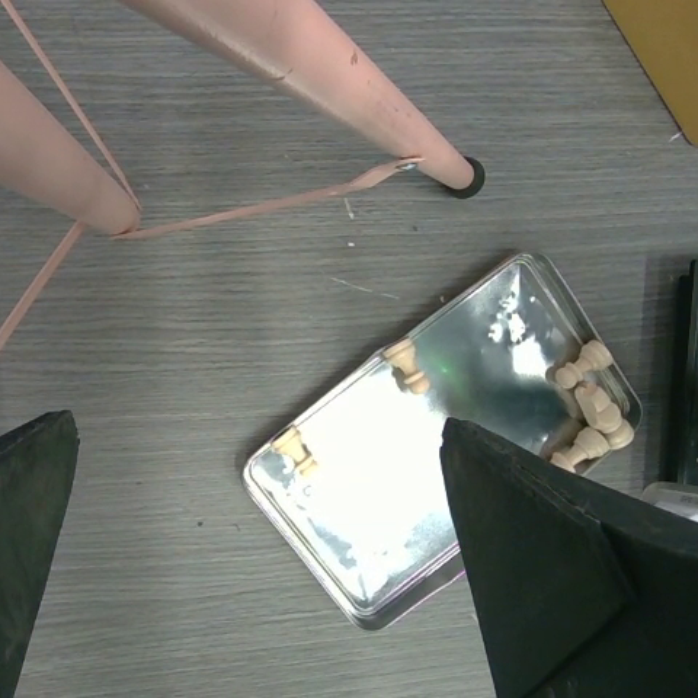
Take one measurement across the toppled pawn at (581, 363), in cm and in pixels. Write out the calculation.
Real size ≈ 3.0 cm
Edge pixels: (554, 380), (606, 349)
Size in the image = √((606 - 554)² + (380 - 349)²) = 61 px
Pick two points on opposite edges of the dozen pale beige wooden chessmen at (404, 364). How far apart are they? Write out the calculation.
Real size ≈ 2.8 cm
Edge pixels: (394, 343), (419, 393)
Size in the image = √((419 - 394)² + (393 - 343)²) = 56 px
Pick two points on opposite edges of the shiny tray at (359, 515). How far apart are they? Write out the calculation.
Real size ≈ 19.9 cm
Edge pixels: (301, 559), (590, 324)
Size in the image = √((590 - 301)² + (559 - 324)²) = 372 px
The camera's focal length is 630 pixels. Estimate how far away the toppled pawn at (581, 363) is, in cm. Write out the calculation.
Distance = focal length · real size / size in the image = 630 · 3.0 / 61 = 31.0 cm
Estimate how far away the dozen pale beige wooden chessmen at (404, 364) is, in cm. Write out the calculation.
Distance = focal length · real size / size in the image = 630 · 2.8 / 56 = 31.5 cm
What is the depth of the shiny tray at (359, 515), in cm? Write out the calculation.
Distance = focal length · real size / size in the image = 630 · 19.9 / 372 = 33.7 cm
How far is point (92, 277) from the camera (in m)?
0.309
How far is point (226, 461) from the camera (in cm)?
32.6
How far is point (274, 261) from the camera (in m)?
0.317
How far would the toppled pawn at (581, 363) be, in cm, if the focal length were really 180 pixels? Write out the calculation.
Distance = focal length · real size / size in the image = 180 · 3.0 / 61 = 8.9 cm
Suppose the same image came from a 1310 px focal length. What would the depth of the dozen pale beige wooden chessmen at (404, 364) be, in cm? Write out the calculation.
Distance = focal length · real size / size in the image = 1310 · 2.8 / 56 = 65.5 cm
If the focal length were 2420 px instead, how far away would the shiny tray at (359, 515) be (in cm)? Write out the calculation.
Distance = focal length · real size / size in the image = 2420 · 19.9 / 372 = 129.5 cm
